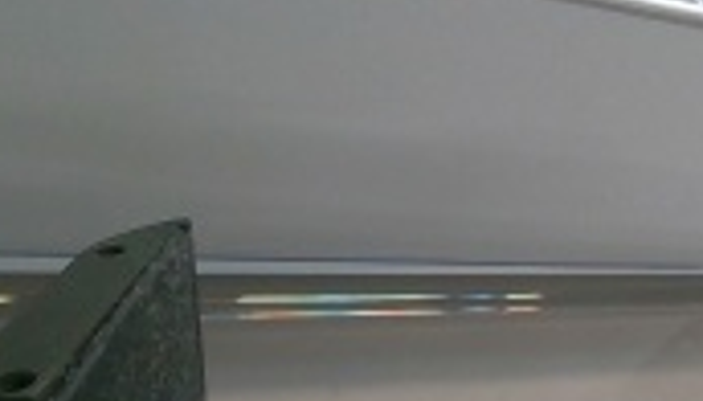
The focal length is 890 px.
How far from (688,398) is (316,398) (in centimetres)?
9.0

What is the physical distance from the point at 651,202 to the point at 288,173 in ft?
0.285

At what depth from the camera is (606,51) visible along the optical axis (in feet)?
0.505

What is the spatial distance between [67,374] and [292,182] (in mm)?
95

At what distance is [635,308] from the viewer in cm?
21.0

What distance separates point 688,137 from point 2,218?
0.433 ft

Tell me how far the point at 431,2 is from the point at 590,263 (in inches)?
3.92

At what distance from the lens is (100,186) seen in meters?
0.153

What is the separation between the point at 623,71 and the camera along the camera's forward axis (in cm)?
16.0

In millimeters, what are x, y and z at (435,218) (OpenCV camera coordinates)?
(17, 4, 182)

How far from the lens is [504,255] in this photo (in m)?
0.200

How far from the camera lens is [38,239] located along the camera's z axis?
16.0 cm

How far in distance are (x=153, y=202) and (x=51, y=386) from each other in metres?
0.093

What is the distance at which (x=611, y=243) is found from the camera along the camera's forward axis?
0.679 feet

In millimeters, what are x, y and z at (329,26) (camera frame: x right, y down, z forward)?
(-3, -26, 137)

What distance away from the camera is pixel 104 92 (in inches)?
5.43

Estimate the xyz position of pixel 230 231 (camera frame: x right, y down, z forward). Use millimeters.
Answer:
(-22, 6, 170)

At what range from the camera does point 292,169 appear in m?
0.161
